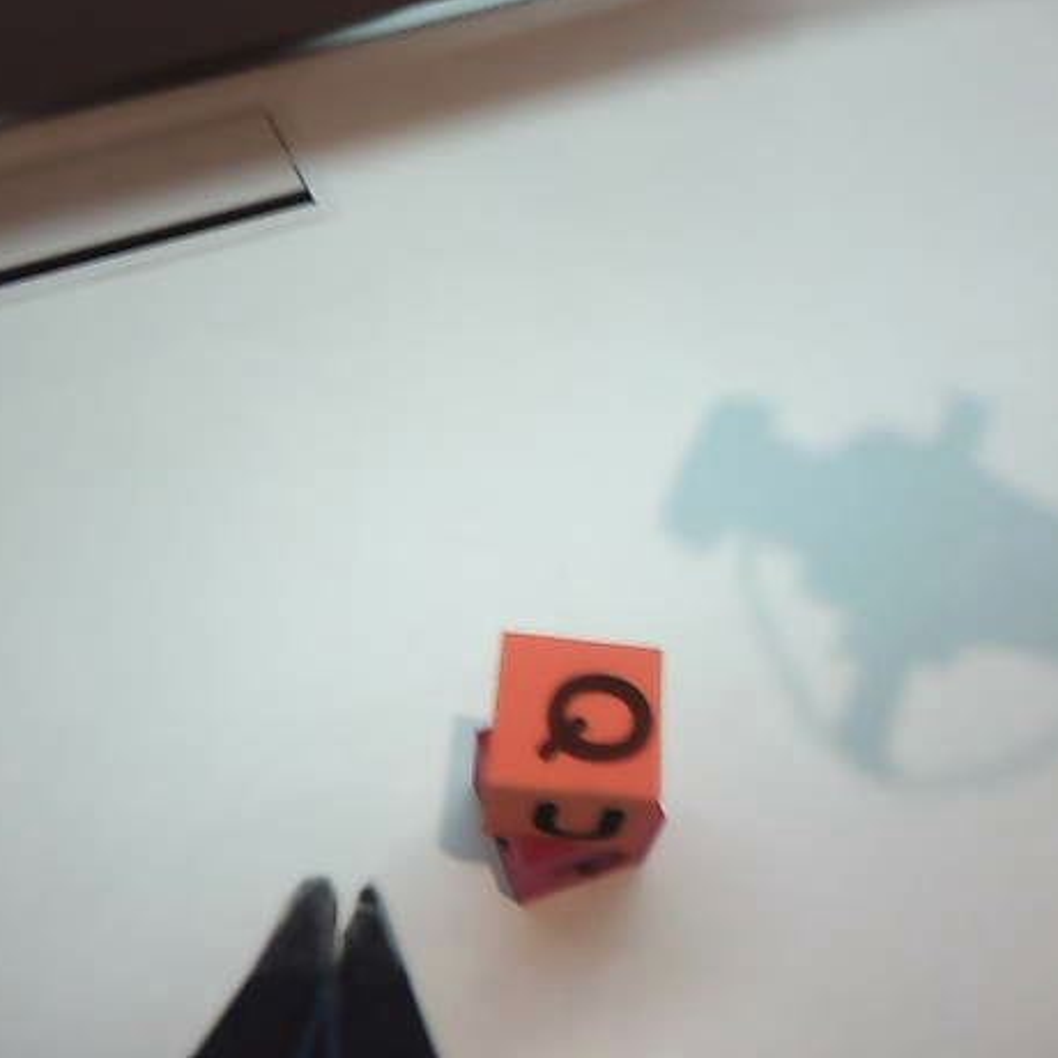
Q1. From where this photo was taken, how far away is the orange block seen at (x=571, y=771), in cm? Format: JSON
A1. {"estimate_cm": 31.4}

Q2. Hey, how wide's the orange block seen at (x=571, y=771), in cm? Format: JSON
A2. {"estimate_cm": 5.0}

